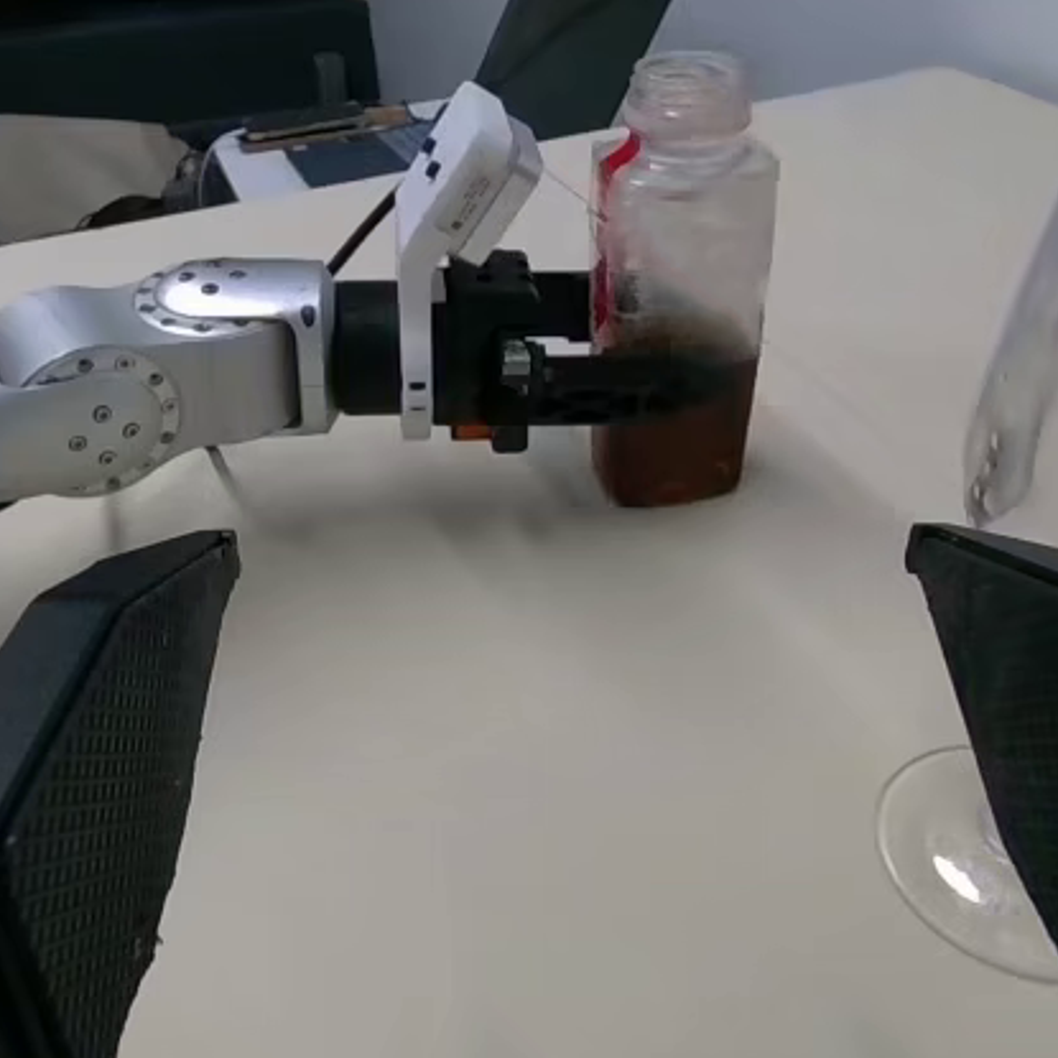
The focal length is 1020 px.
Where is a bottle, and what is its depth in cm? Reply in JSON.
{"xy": [687, 187], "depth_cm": 32.7}
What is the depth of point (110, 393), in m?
0.312
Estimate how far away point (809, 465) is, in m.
0.415
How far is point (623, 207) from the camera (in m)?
0.336
